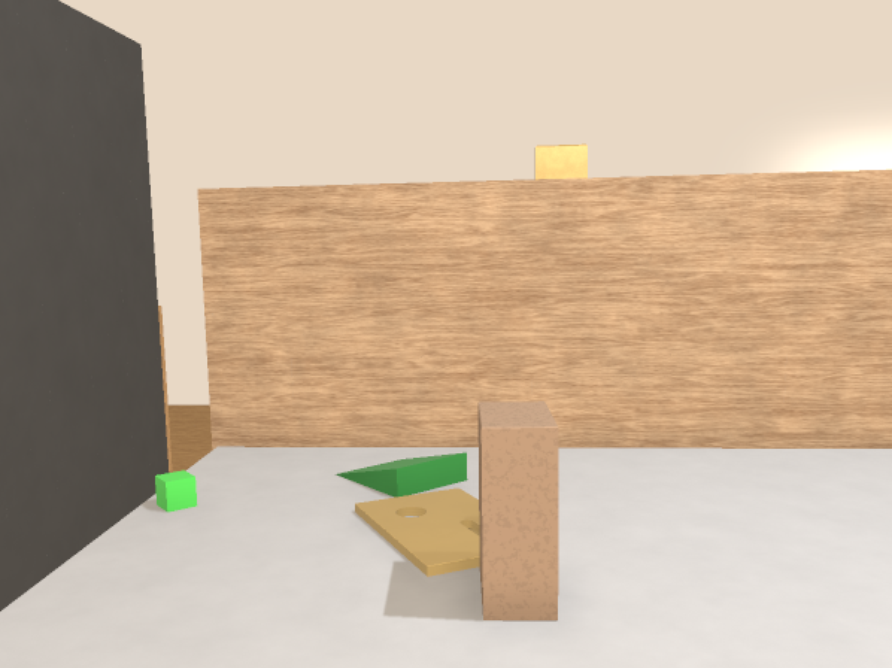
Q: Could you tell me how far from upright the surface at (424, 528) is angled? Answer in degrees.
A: 90 degrees.
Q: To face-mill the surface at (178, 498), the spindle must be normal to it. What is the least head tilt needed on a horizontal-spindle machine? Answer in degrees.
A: 0 degrees.
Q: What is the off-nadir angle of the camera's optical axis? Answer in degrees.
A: 83 degrees.
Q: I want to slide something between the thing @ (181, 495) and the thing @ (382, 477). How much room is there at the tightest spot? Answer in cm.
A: 18.9 centimeters.
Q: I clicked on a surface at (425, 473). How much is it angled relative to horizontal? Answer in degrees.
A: 90 degrees.
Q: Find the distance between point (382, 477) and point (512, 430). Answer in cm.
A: 38.7 centimeters.
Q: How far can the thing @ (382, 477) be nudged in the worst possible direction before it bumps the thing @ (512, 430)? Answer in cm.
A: 23.3 centimeters.
